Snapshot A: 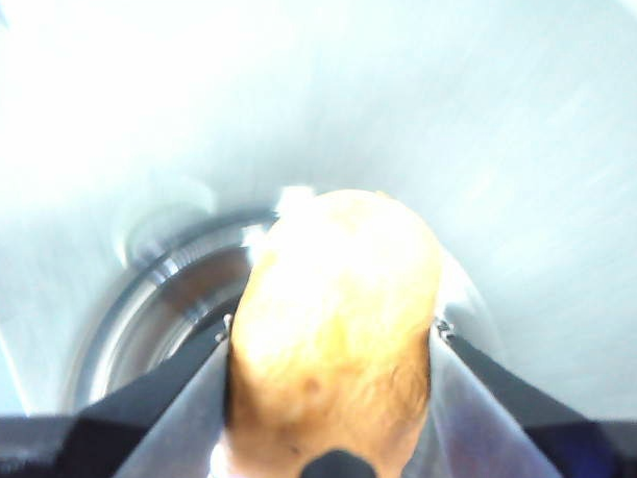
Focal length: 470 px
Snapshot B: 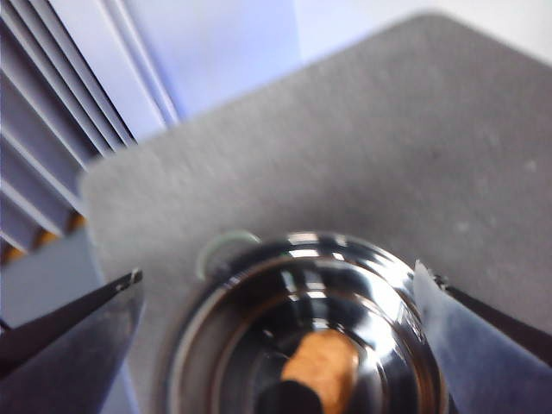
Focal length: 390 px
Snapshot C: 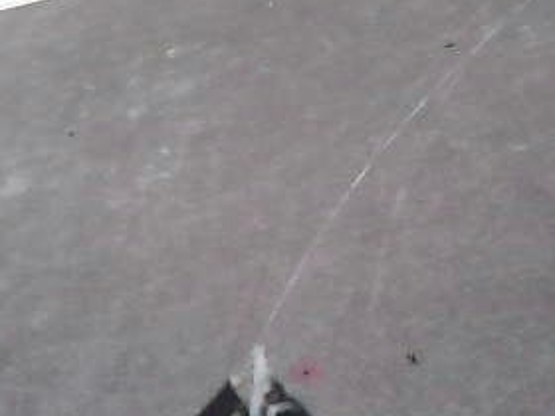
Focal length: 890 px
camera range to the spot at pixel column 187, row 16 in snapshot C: 650 mm.
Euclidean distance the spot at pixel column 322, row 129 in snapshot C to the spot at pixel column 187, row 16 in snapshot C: 234 mm.
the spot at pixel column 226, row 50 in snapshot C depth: 576 mm.
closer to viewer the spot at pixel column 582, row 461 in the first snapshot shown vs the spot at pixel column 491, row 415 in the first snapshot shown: The spot at pixel column 582, row 461 in the first snapshot shown.
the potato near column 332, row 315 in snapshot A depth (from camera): 122 mm.
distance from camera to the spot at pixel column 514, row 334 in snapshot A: 403 mm.
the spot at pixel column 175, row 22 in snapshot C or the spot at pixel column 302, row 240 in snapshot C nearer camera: The spot at pixel column 302, row 240 in snapshot C.
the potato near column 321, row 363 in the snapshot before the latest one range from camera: 330 mm.
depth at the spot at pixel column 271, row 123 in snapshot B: 681 mm.
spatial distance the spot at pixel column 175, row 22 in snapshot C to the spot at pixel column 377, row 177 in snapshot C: 290 mm.
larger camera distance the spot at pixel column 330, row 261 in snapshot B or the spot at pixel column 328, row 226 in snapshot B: The spot at pixel column 328, row 226 in snapshot B.
